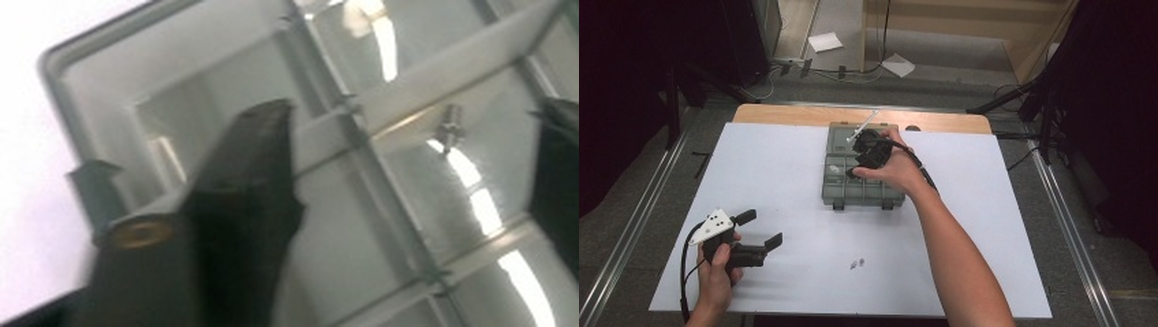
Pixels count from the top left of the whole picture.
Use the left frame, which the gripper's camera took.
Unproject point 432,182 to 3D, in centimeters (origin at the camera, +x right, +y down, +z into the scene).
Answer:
(4.5, 0.6, 16.2)

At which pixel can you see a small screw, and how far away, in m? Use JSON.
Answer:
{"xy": [449, 124], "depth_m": 0.163}

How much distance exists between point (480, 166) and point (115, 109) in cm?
12.1

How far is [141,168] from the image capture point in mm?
181

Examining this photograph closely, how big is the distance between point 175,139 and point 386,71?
0.07 m

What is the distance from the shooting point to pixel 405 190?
163 millimetres

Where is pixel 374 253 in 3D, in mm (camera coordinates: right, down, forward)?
(27, 28, 162)

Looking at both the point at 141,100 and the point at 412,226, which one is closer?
the point at 412,226

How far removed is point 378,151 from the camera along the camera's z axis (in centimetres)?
16.6

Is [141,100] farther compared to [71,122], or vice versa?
[141,100]

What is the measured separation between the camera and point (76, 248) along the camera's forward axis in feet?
0.59

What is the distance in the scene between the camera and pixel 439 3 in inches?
6.69

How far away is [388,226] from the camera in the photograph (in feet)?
0.53

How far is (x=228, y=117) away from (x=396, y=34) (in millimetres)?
61

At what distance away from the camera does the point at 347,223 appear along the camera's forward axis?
165mm

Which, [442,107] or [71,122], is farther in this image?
[442,107]

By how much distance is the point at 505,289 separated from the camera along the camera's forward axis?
15.3cm

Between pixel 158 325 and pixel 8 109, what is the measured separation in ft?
0.52
